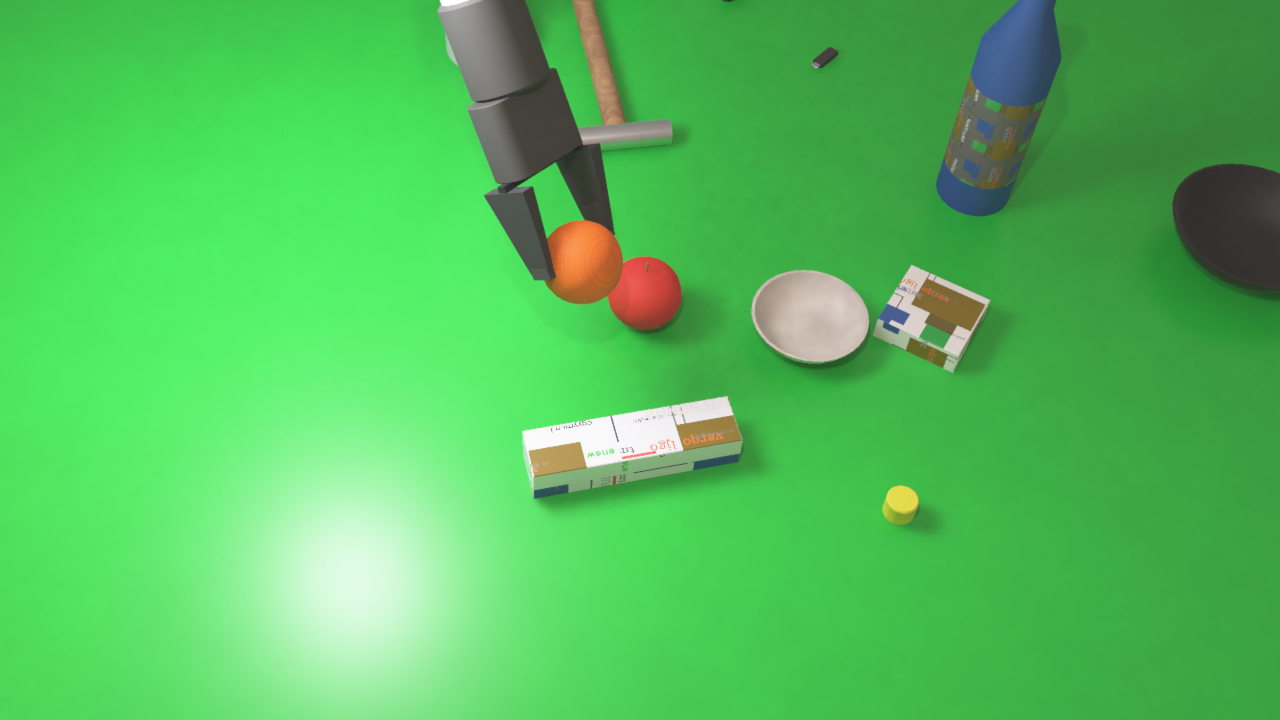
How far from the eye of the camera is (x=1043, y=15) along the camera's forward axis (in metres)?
1.251

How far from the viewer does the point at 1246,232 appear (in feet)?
4.683

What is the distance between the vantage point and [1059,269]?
1388mm

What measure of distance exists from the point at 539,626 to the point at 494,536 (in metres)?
0.092

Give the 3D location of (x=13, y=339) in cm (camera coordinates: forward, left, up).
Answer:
(126.7, 57.0, 1.9)

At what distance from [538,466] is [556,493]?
37 millimetres

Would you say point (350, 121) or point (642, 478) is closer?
point (642, 478)

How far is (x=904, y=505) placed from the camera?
46.61 inches

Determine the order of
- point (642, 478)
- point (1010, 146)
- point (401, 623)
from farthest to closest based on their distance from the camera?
point (1010, 146) > point (642, 478) > point (401, 623)

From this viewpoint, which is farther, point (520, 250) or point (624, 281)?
point (624, 281)

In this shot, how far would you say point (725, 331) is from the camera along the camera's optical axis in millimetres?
1317

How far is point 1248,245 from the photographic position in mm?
1416

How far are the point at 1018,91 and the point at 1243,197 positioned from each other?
0.318 meters

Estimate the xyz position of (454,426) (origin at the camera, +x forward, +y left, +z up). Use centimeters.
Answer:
(123.5, 16.5, -5.9)

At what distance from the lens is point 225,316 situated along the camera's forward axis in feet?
4.251

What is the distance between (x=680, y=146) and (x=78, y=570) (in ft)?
2.360

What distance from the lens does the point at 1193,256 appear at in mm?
1363
